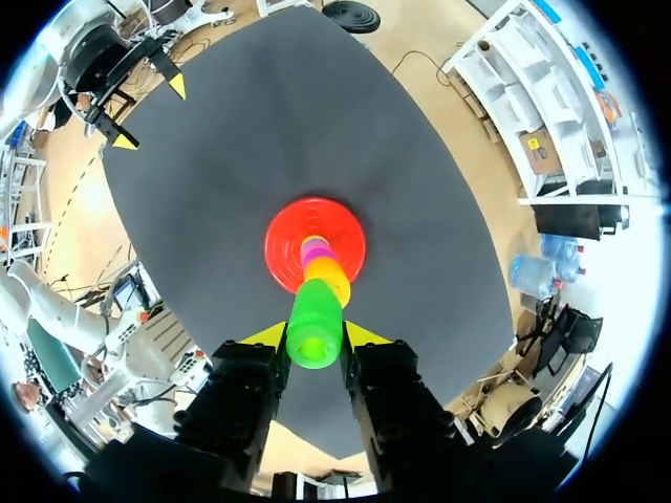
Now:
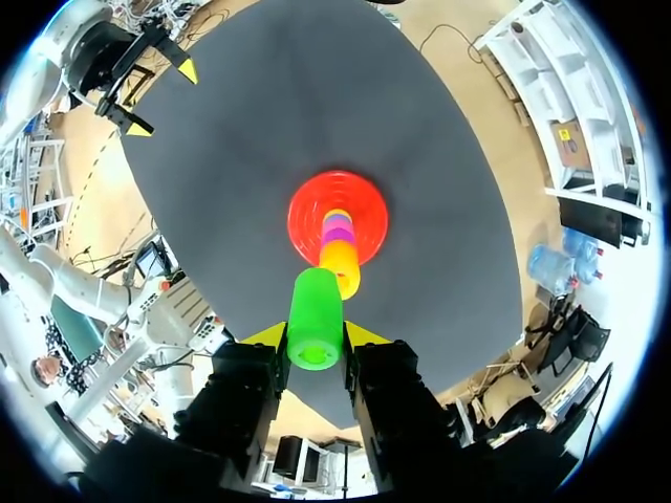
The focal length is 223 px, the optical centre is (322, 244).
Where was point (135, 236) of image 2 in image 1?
[112, 268]
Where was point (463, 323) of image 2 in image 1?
[452, 338]
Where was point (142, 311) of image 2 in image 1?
[120, 342]
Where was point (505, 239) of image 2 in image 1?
[486, 250]
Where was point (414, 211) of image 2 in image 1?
[393, 231]
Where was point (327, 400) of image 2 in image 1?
[322, 430]
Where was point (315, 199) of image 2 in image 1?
[291, 226]
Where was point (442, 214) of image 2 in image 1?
[421, 232]
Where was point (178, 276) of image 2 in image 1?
[157, 310]
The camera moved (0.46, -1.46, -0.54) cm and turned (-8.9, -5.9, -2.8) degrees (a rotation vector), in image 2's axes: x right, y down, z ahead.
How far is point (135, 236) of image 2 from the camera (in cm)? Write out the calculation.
In image 1: (112, 268)
Lens distortion: too large to triangulate
Depth by eye ~ 126.2 cm
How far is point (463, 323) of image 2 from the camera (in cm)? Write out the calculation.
In image 1: (452, 338)
Lens distortion: too large to triangulate
Depth by eye ~ 42.4 cm
